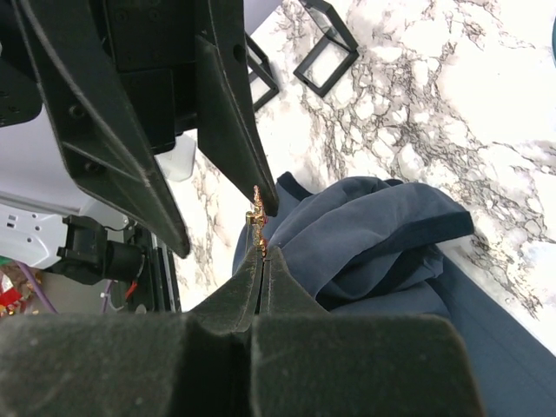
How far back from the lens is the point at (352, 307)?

9.8 in.

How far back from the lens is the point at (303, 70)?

18.5 in.

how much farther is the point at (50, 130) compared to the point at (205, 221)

5.6 in.

